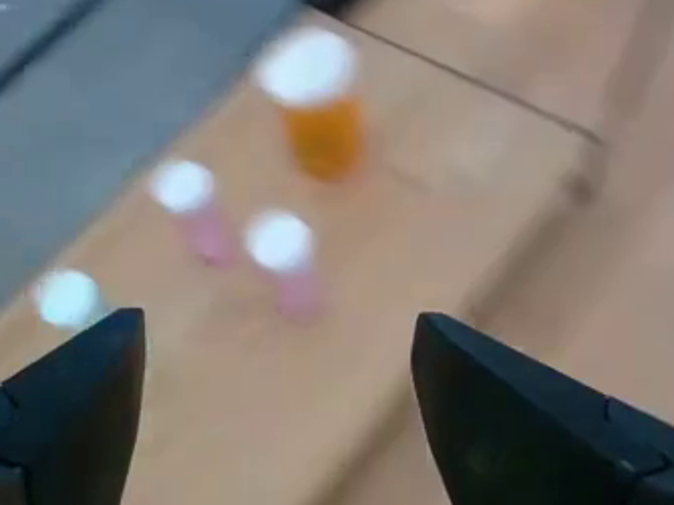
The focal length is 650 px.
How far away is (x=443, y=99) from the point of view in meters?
0.39

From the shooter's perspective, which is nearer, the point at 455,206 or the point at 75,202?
the point at 455,206

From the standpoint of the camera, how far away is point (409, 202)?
1.173 feet

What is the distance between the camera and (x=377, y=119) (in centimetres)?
38.4

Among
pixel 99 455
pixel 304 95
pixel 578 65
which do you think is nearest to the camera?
pixel 99 455

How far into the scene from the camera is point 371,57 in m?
0.41

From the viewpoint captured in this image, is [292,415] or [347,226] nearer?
[292,415]

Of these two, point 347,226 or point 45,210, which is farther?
point 45,210

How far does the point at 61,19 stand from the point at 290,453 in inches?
69.08

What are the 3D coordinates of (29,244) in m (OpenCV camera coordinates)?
(-0.687, -0.017, 1.365)

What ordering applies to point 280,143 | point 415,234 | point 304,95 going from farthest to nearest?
point 280,143 → point 415,234 → point 304,95

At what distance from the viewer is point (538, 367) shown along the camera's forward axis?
0.291ft

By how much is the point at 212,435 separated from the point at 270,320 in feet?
0.21

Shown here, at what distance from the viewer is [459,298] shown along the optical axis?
33.1cm

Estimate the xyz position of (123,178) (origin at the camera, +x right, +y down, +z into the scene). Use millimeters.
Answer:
(-488, -170, 1431)

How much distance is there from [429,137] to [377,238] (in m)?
0.07

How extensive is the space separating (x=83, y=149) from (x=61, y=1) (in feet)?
1.88

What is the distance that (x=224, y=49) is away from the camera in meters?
1.59

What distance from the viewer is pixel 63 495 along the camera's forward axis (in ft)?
0.22

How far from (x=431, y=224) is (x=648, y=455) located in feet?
0.94

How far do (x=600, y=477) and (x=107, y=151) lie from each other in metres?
1.54

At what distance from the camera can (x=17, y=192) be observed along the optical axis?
1437 millimetres

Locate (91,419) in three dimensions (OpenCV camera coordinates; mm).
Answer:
(-29, 20, 74)
